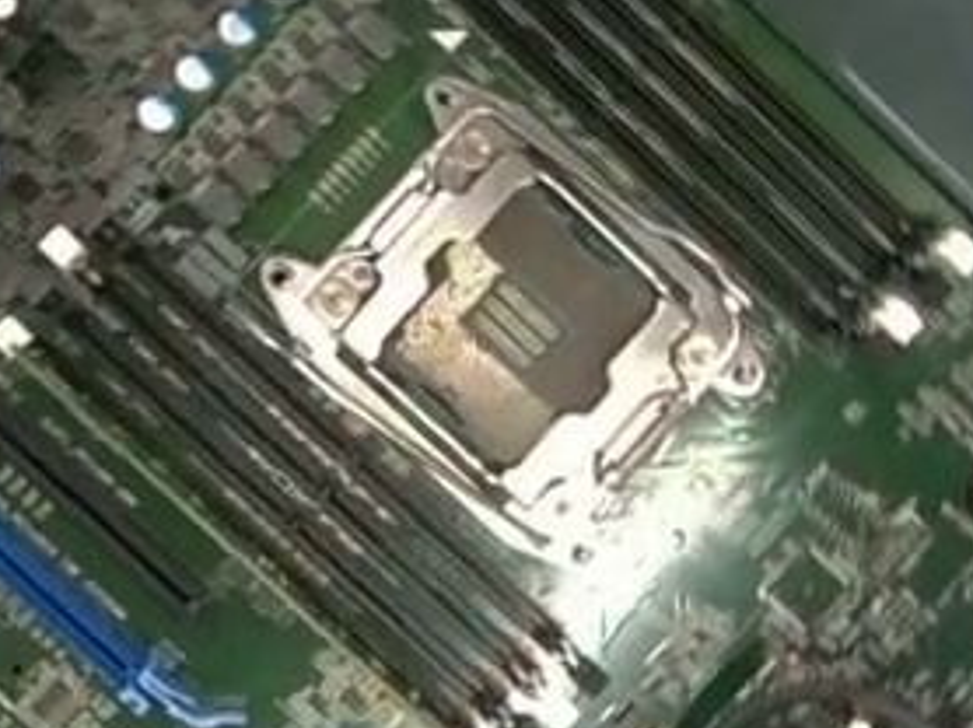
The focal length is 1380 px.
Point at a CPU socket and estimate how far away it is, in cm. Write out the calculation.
Position in the image: (512, 323)
Opposite edges: (385, 196), (656, 450)
Size in pixels = √((656 − 385)² + (450 − 196)²) = 371 px
Real size ≈ 8.5 cm
Distance from the camera = focal length × real size ÷ size in pixels = 1380 × 8.5 ÷ 371 = 31.6 cm
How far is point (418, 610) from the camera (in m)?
0.316
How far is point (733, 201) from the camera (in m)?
0.316
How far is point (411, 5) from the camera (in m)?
0.317
